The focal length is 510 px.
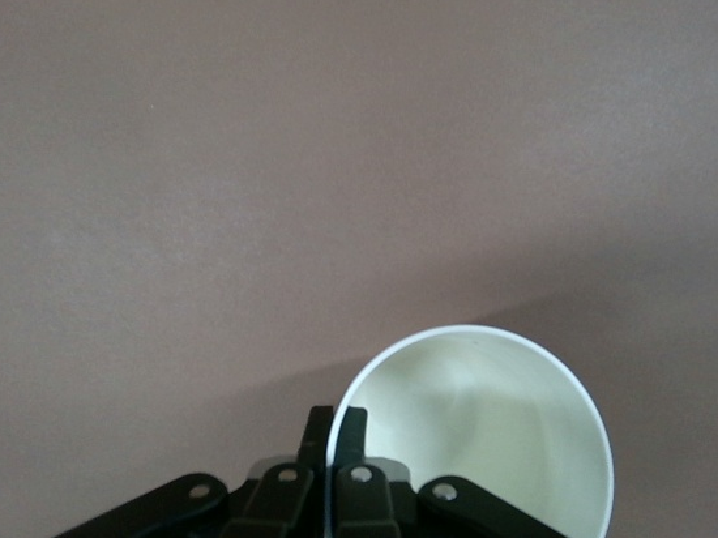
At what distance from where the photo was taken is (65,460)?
0.25 metres

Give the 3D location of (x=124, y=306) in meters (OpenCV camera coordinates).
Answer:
(-0.115, 0.018, 0.250)

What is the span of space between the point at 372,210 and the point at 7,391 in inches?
7.94

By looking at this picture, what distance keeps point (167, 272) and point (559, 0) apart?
0.763 feet

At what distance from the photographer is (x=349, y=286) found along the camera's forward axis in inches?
9.67

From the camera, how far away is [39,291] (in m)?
0.25

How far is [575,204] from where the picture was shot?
24.2 cm

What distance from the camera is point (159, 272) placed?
0.25 meters

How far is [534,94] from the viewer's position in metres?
0.24

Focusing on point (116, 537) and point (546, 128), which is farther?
point (546, 128)

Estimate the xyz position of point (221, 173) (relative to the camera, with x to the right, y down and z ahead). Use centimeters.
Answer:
(-6.7, -4.7, 24.8)

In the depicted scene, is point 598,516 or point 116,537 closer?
point 116,537

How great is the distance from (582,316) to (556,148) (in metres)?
0.08

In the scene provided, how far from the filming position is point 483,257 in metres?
0.24

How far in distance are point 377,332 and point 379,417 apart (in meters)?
0.05

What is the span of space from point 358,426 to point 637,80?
21.3 cm

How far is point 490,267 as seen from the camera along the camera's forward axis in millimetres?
243

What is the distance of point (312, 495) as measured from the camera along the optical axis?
0.398 ft

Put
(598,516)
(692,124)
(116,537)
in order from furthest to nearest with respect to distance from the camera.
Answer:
(692,124), (598,516), (116,537)

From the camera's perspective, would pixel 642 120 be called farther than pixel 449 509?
Yes

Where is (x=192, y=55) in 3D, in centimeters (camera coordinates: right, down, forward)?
(-8.2, -10.5, 24.8)

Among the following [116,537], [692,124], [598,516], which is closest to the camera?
[116,537]

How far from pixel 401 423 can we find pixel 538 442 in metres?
0.06
